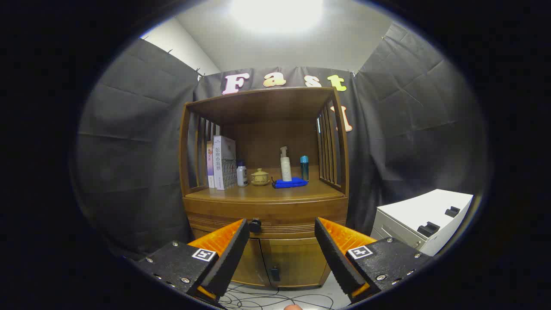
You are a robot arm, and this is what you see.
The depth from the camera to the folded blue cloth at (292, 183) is 553 mm.
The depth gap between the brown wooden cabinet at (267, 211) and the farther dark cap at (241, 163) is 245 mm.
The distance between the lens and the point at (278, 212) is 354 mm.
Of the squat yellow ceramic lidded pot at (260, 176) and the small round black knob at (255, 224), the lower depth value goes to the small round black knob.
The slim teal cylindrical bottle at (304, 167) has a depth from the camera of 625 mm.
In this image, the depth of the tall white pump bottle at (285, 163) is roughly 638 mm.
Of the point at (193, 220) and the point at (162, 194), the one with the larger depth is the point at (162, 194).
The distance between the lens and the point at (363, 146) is 1071 mm.
